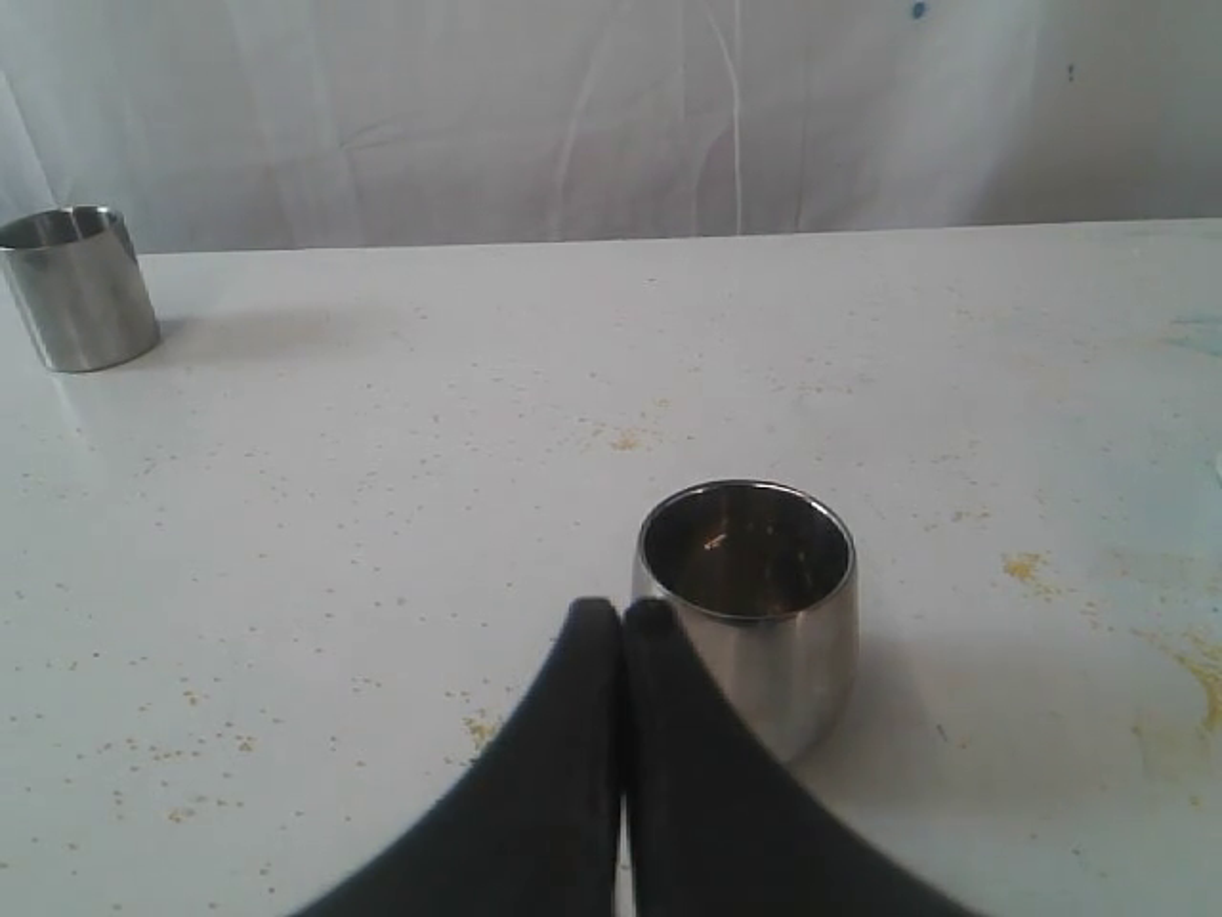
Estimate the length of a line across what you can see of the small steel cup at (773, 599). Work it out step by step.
Actual span ≈ 8.4 cm
Endpoints: (680, 492), (850, 688)
Span in the image = √((850 - 680)² + (688 - 492)²) = 259 px
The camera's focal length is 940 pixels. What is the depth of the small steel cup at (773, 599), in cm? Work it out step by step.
Distance = focal length × actual span / span in the image = 940 × 8.4 / 259 = 30.5 cm
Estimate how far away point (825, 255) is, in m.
0.68
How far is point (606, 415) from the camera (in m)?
0.50
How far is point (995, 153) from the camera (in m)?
0.74
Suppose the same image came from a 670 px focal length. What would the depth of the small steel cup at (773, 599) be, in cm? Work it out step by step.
Distance = focal length × actual span / span in the image = 670 × 8.4 / 259 = 21.7 cm
